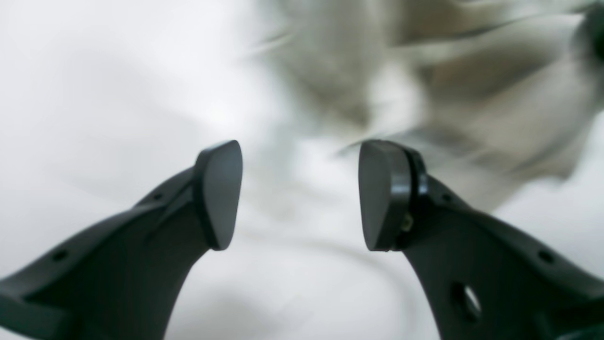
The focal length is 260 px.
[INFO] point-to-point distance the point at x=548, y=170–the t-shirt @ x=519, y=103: 0.047m
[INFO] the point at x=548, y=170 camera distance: 0.161m
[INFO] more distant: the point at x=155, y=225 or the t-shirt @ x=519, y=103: the t-shirt @ x=519, y=103
